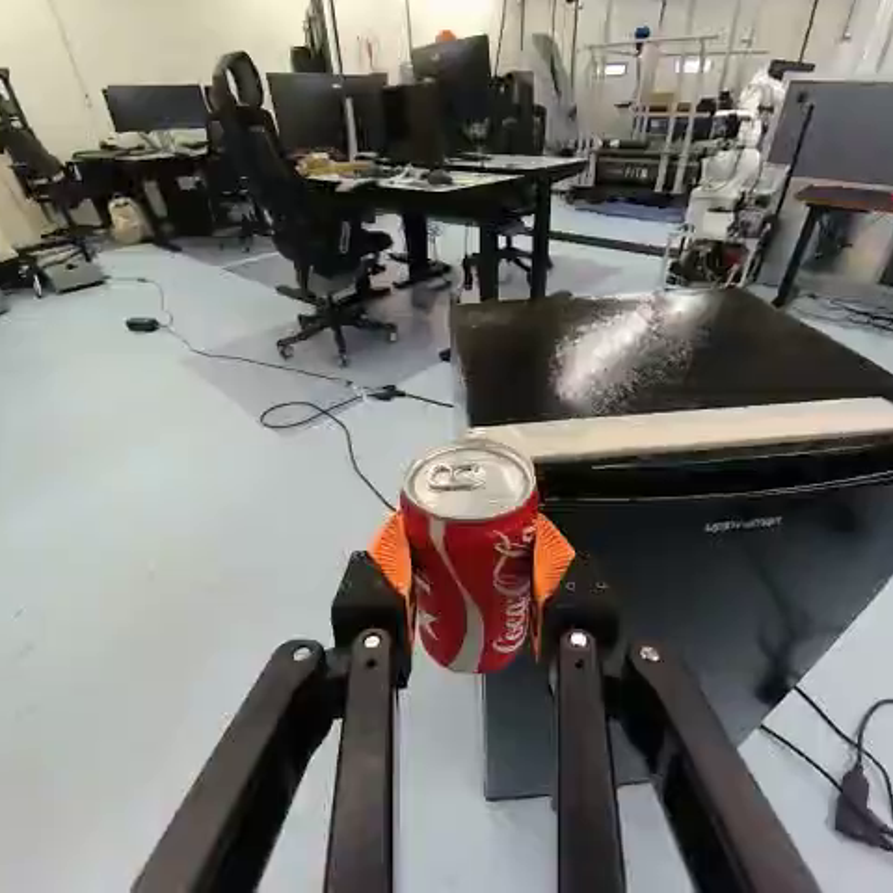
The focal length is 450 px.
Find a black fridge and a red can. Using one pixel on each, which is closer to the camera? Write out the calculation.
Black fridge: pixel (746, 475), depth ≈ 38.3 cm
Red can: pixel (469, 497), depth ≈ 17.7 cm
Comparison: 17.7 < 38.3
Answer: red can
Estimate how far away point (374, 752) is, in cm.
9.9
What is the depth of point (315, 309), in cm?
285.5
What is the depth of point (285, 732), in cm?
10.8
